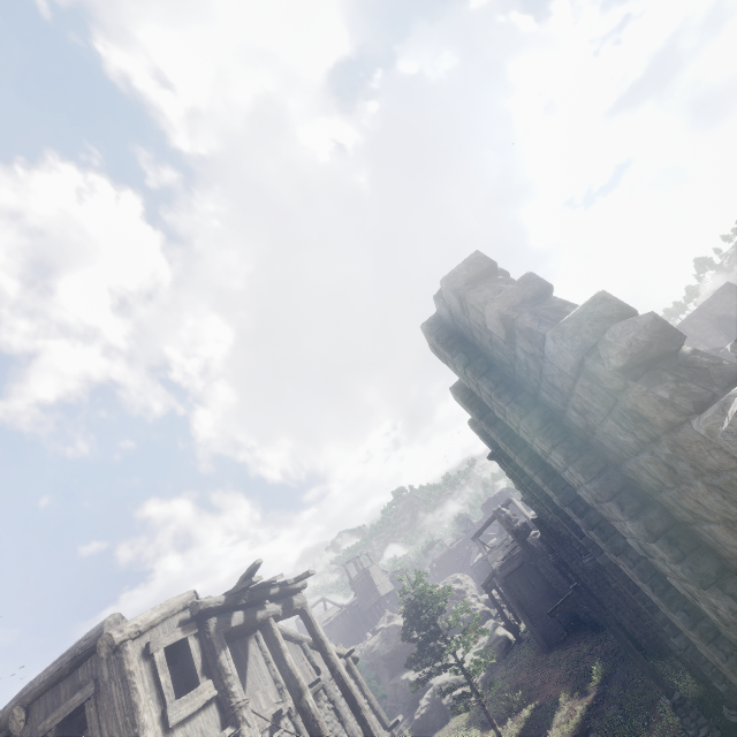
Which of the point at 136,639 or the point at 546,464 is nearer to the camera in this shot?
the point at 136,639

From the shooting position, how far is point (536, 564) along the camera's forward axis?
2442 centimetres

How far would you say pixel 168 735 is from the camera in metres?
6.64

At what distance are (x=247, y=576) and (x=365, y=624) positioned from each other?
168ft

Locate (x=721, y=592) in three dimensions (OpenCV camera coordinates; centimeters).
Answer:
(437, 278, 457)

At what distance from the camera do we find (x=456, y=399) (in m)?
11.7

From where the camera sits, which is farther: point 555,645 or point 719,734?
point 555,645

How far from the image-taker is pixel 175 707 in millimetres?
6988

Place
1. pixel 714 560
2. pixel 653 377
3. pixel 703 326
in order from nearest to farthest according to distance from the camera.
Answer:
1. pixel 653 377
2. pixel 714 560
3. pixel 703 326

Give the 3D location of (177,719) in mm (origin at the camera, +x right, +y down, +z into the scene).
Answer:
(-3564, 6557, 6891)

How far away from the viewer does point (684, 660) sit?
1157 centimetres

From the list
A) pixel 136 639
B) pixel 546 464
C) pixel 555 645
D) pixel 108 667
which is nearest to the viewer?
pixel 108 667

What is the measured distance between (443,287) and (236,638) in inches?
513

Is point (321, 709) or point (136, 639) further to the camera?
point (321, 709)

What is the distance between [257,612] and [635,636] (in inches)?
662

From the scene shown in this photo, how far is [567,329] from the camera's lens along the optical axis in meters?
3.86

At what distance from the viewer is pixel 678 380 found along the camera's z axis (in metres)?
3.14

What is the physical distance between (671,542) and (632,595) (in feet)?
31.8

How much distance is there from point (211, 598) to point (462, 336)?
876cm

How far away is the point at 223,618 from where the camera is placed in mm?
9172

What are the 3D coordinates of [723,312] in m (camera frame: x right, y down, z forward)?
(27.36, -4.30, 28.38)

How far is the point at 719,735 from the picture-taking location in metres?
10.6

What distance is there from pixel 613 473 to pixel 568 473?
2.77 feet
